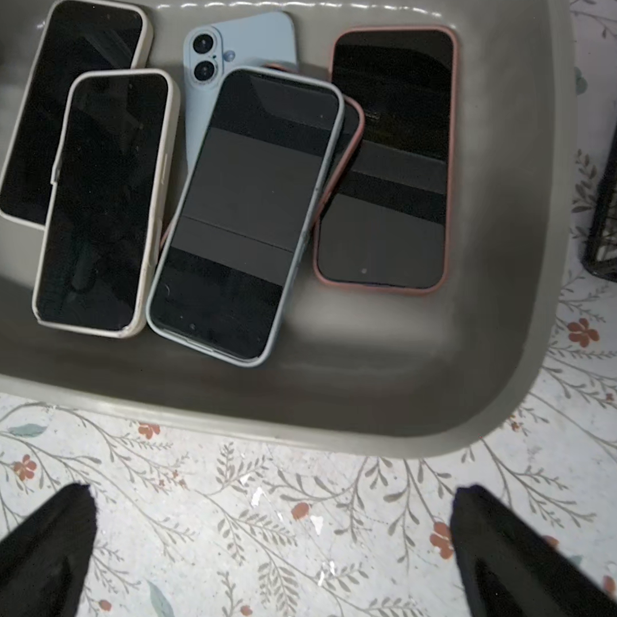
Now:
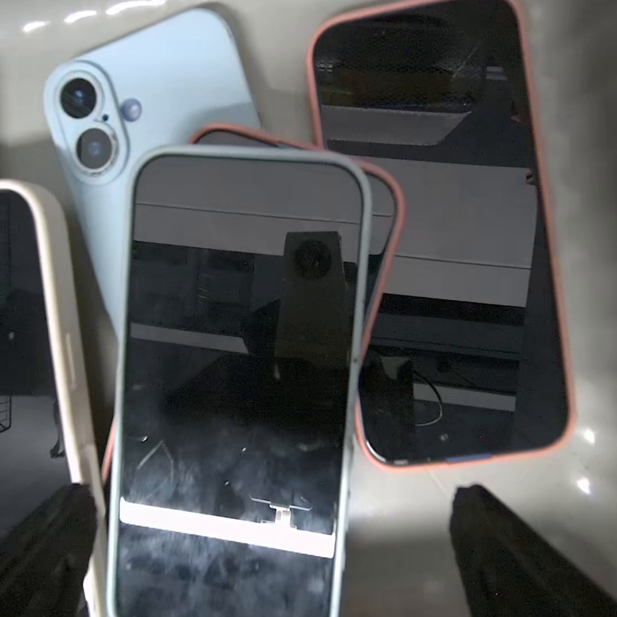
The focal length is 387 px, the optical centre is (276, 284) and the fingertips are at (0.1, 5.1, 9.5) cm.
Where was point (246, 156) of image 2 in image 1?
[283, 77]
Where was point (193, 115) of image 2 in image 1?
[262, 62]
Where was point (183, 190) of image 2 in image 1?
[246, 92]
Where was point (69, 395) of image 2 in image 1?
[159, 186]
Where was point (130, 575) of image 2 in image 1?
[163, 290]
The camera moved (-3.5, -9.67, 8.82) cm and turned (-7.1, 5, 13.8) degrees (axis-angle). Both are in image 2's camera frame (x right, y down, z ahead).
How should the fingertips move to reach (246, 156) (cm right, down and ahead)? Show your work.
Match in image 1: (283, 77)
Lens distortion: small, but non-square pixels can throw off triangulation
Depth ≈ 12.0 cm
Right of the camera ≈ -0.9 cm
Down from the camera ≈ -3.7 cm
From the fingertips = (right, down, depth) - fingertips = (-0.9, -3.7, 12.0) - (0.1, 5.1, 9.5) = (-1.0, -8.8, 2.5) cm
Between the fingers? no
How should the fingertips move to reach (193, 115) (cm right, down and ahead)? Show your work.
Match in image 1: (262, 62)
Lens distortion: small, but non-square pixels can throw off triangulation
Depth ≈ 13.8 cm
Right of the camera ≈ -3.0 cm
Down from the camera ≈ -5.6 cm
From the fingertips = (right, down, depth) - fingertips = (-3.0, -5.6, 13.8) - (0.1, 5.1, 9.5) = (-3.1, -10.7, 4.3) cm
Between the fingers? no
